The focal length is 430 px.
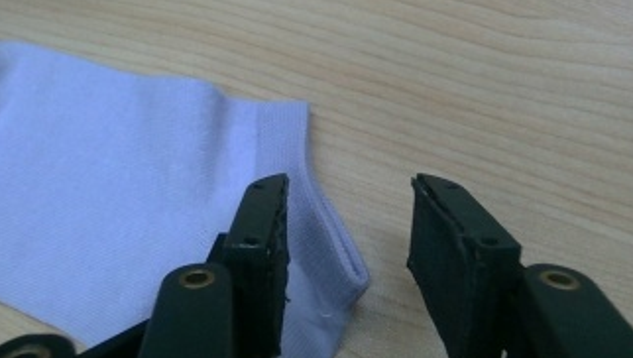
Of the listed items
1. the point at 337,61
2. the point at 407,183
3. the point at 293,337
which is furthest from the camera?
the point at 337,61

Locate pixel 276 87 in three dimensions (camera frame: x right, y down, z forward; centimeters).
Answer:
(-1.4, -3.1, 14.7)

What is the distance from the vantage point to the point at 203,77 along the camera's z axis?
5.89 inches

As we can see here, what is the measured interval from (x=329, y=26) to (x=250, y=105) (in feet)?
0.143

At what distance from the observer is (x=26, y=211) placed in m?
0.128

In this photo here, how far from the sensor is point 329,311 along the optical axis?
113mm

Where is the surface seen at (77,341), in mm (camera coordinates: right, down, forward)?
(-62, 42, 110)

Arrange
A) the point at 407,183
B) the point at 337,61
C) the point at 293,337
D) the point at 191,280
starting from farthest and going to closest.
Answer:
the point at 337,61
the point at 407,183
the point at 293,337
the point at 191,280

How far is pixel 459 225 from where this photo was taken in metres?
0.075

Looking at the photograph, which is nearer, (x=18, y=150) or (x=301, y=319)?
(x=301, y=319)

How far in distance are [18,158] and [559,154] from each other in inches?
6.74

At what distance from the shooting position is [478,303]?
70 mm

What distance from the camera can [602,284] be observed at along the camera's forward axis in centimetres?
11.4

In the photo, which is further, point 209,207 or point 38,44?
point 38,44

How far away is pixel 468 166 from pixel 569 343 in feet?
0.270

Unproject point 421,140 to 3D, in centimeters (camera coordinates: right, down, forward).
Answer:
(3.3, -1.2, 13.6)

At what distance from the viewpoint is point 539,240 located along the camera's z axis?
12.0 centimetres

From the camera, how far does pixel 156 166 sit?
0.442 ft

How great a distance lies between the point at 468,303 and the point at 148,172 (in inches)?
4.06

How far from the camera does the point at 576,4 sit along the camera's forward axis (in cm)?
15.8

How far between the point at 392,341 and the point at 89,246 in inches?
3.51

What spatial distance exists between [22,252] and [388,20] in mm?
142

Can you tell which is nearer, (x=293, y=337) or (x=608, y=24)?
(x=293, y=337)
